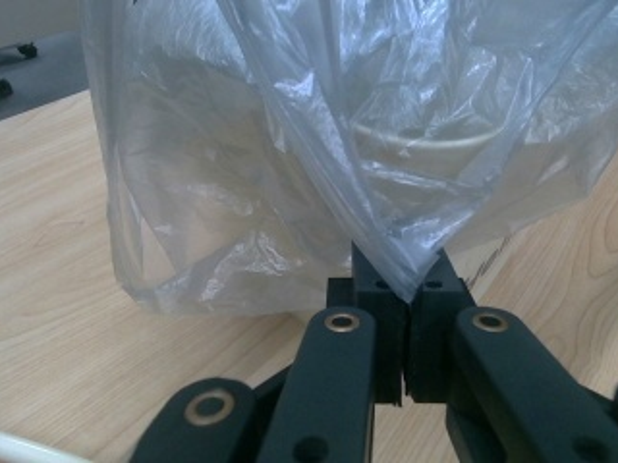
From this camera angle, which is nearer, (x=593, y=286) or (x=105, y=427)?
(x=105, y=427)

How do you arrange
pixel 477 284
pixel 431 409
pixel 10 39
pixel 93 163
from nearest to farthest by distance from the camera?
pixel 431 409
pixel 477 284
pixel 93 163
pixel 10 39

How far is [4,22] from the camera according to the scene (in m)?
1.223

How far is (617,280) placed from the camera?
23.5cm

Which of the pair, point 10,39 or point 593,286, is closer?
point 593,286

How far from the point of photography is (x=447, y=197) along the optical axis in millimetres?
96

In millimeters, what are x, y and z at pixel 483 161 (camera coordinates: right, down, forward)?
(41, -17, 95)

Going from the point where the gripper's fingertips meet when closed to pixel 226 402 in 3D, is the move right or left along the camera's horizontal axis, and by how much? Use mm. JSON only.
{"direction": "left", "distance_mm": 31}

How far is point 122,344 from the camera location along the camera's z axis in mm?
232

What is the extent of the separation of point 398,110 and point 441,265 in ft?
0.118

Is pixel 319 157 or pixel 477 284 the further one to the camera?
pixel 477 284

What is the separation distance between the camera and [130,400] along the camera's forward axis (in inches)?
8.29

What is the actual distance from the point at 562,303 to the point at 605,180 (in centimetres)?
13.4

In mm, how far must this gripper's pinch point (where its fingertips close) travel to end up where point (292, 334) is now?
129

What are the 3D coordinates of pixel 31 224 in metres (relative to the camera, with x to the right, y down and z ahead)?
(-0.189, -0.005, 0.304)

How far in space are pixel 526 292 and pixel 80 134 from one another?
37.7 centimetres

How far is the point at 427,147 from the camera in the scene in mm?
93

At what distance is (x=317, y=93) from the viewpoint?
0.293 ft

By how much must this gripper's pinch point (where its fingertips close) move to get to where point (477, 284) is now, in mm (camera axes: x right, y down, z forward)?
(81, 24, 129)

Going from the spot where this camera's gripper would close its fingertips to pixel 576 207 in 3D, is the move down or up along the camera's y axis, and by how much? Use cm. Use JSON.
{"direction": "up", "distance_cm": 2.5}

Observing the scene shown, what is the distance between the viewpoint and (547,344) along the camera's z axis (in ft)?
0.691

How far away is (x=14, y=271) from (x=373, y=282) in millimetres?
271

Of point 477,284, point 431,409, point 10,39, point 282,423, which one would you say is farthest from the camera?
point 10,39

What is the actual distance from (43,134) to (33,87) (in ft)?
5.380

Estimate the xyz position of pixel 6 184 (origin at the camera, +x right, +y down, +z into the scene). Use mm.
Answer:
(-228, -36, 338)

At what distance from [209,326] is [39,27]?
4.659ft

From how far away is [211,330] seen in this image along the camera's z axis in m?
0.234
